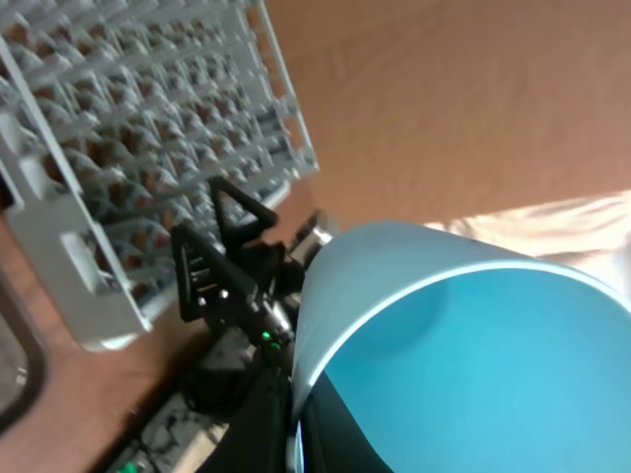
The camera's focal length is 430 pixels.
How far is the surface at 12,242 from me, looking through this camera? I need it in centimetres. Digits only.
37.8
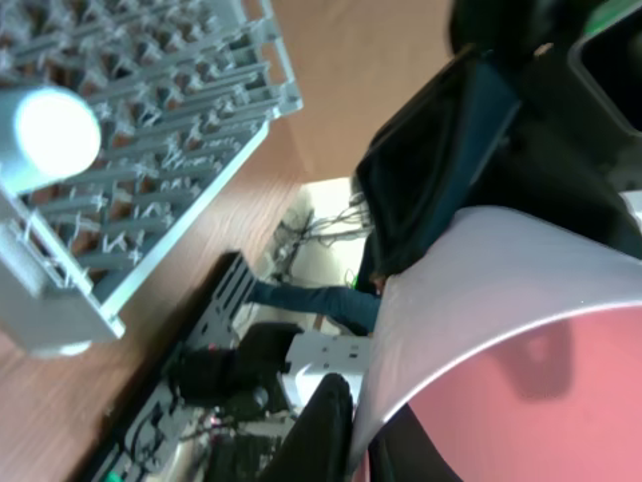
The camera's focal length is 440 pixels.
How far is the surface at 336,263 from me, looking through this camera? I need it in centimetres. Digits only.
322.9
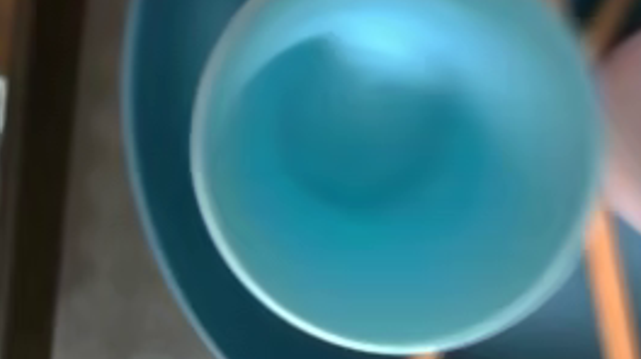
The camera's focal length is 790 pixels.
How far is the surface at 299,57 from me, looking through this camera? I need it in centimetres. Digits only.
22.1
